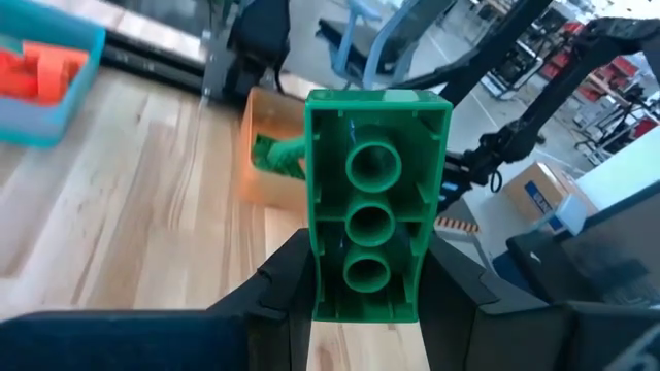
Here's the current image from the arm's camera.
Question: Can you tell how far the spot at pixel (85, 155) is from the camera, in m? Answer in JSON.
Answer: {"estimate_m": 0.386}

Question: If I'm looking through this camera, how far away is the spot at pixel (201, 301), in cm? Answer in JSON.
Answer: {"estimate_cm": 34.5}

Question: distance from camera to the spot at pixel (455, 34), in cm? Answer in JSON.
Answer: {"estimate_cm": 495.5}

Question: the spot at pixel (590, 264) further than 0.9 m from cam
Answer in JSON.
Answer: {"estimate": true}

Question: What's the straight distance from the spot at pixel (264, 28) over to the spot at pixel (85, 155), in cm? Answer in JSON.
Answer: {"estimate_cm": 30.4}

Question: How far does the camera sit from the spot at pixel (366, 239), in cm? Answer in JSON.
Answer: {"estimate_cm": 8.8}

